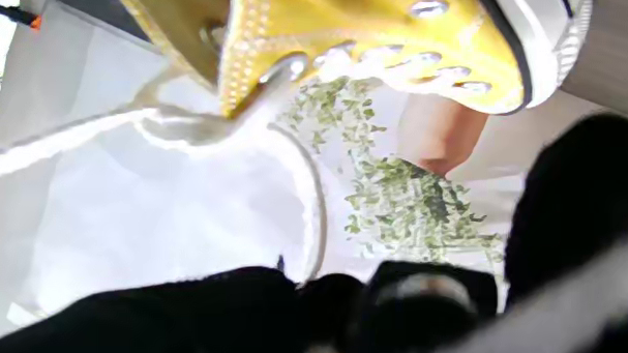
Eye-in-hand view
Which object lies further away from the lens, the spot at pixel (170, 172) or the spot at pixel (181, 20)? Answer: the spot at pixel (170, 172)
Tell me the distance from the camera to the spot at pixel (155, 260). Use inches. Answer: 28.2 inches
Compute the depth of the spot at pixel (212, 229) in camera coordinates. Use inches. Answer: 26.2 inches
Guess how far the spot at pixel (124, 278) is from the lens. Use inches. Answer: 29.3 inches
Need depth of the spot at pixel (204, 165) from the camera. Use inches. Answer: 26.5 inches
